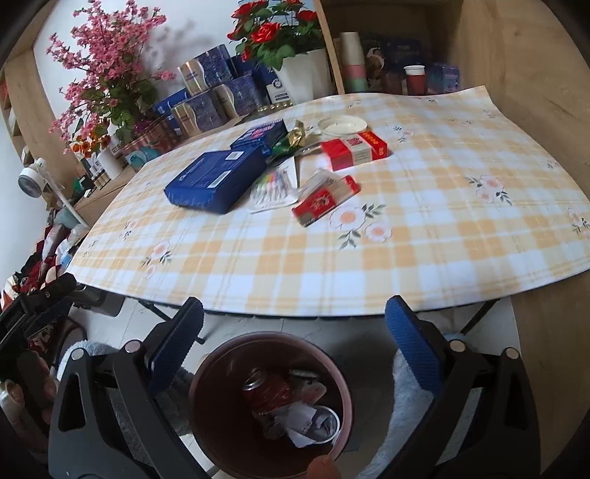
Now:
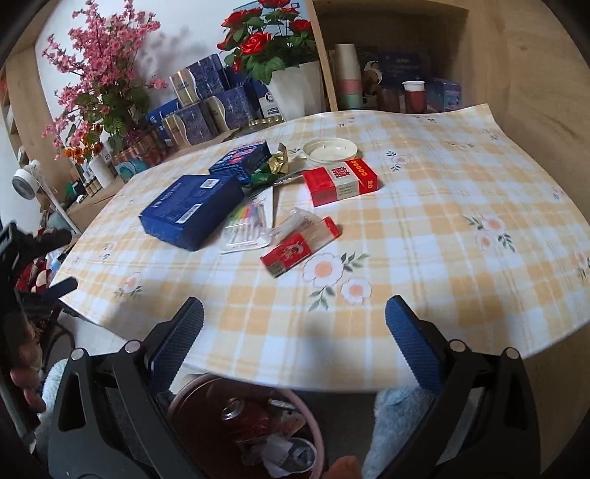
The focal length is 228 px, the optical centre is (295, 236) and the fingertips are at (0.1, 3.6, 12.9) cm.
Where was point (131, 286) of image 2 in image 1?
[158, 253]
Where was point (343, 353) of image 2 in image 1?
[373, 282]
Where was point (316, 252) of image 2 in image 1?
[340, 205]
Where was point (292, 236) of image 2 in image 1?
[319, 191]
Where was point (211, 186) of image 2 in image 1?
[236, 157]
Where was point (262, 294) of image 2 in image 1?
[295, 241]
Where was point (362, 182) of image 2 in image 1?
[374, 149]
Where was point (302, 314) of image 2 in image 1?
[333, 252]
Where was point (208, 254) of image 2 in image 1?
[238, 215]
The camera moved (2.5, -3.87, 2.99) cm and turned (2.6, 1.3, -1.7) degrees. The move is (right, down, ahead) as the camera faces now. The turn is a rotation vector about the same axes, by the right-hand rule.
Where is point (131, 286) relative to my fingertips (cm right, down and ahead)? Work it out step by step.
Same point in image 1: (158, 253)
Lens distortion: too large to triangulate
Depth by eye ~ 25.6 cm
Right of the camera ~ -23.5 cm
Down from the camera ~ 7.2 cm
Offset = (right, down, depth) - fingertips = (-23.5, 7.2, 25.6) - (0.1, 3.6, 12.9) = (-23.6, 3.6, 12.7) cm
Between the fingers? no
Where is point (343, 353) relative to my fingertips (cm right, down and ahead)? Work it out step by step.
Same point in image 1: (373, 282)
Lens distortion: too large to triangulate
Depth by eye ~ 15.1 cm
Right of the camera ~ 3.6 cm
Down from the camera ~ 8.8 cm
Offset = (right, down, depth) - fingertips = (3.6, 8.8, 15.1) - (0.1, 3.6, 12.9) = (3.5, 5.2, 2.2) cm
Between the fingers? no
